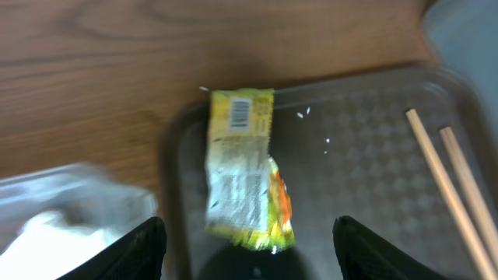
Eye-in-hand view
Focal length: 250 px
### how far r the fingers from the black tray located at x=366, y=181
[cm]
17.1

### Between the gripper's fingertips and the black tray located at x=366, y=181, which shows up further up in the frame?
the black tray located at x=366, y=181

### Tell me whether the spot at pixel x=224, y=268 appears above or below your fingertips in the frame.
below

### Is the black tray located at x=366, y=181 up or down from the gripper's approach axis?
down

